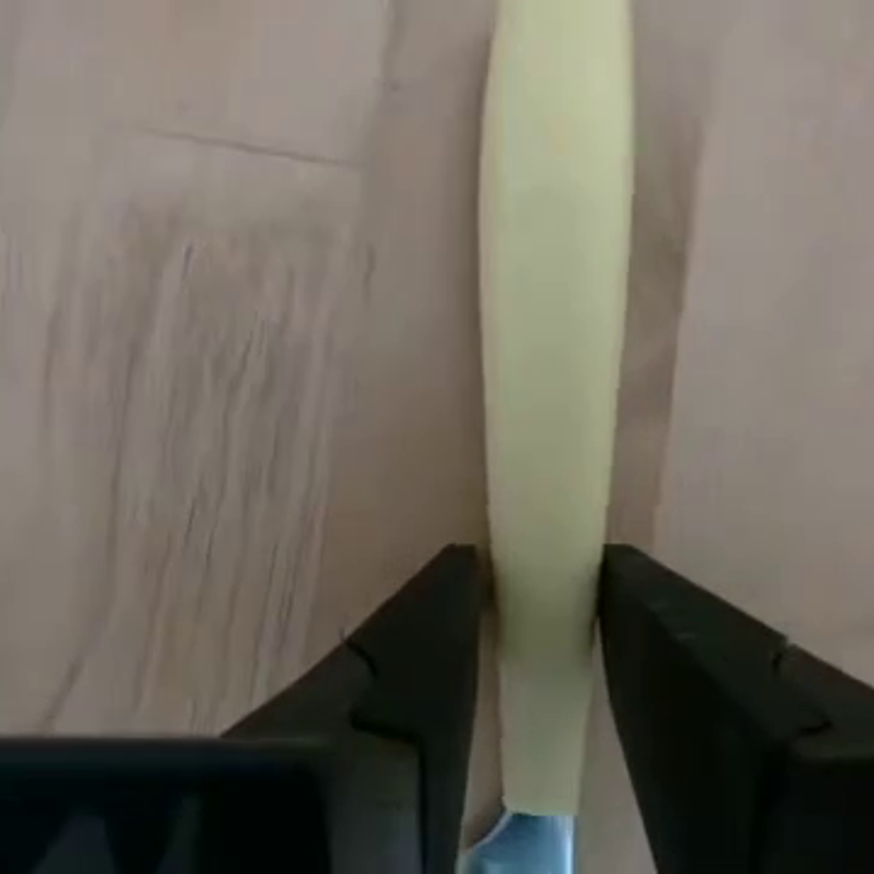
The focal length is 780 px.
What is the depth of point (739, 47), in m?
0.101
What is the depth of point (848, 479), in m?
0.107
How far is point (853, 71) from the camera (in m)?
0.104
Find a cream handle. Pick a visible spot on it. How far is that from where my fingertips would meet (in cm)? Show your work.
Where the fingertips would meet: pixel (533, 575), depth ≈ 10.9 cm
Cream handle: pixel (559, 81), depth ≈ 9.3 cm
Forward = object depth - fingertip depth = 9.3 - 10.9 = -1.6 cm
Right of the fingertips ≈ 0.2 cm
Down from the fingertips ≈ -6.2 cm
Distance = √(forward² + right² + down²) = √((-1.6)² + 0.2² + (-6.2)²) = 6.4 cm
